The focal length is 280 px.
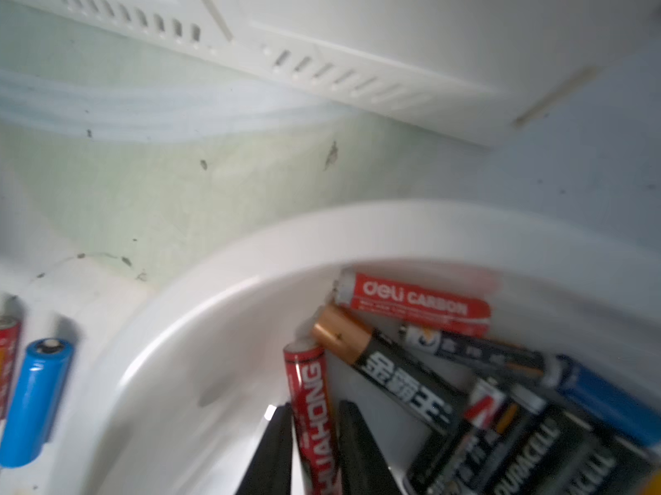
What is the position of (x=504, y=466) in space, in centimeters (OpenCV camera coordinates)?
(5.1, 6.1, 8.6)

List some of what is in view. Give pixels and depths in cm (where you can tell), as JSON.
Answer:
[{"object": "batteries", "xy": [485, 406], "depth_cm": 8.7}, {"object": "box", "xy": [227, 355]}]

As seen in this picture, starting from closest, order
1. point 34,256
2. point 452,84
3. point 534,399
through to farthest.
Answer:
point 452,84
point 534,399
point 34,256

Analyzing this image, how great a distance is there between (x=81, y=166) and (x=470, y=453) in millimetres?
172

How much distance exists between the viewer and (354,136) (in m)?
0.097

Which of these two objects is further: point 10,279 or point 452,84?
point 10,279

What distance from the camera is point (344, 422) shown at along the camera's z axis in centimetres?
8.3

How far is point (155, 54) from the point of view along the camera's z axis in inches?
4.04

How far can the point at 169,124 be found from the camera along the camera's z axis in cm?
10.3

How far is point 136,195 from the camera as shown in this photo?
105 mm

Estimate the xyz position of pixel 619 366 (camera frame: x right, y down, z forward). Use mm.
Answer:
(84, 33, 89)

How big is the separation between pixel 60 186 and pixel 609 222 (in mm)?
198

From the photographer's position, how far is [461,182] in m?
0.094

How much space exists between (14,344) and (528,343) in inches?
7.90

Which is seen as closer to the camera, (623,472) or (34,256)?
(623,472)

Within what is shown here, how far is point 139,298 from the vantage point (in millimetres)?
106

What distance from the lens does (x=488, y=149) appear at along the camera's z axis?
0.093 meters

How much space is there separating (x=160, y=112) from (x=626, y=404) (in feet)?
0.576
